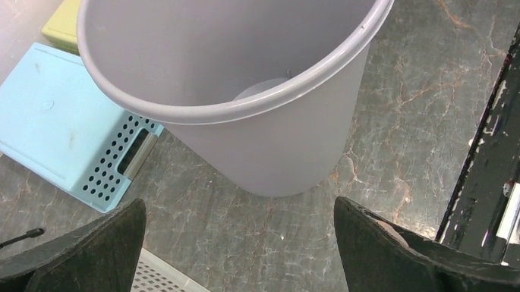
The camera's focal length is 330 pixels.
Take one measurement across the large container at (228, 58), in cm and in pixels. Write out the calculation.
Actual size ≈ 19.6 cm
Edges: (101, 89), (358, 89)
Size in the image = 358 − 101 = 257 px
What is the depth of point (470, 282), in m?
0.06
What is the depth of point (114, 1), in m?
0.29
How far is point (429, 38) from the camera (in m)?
0.47
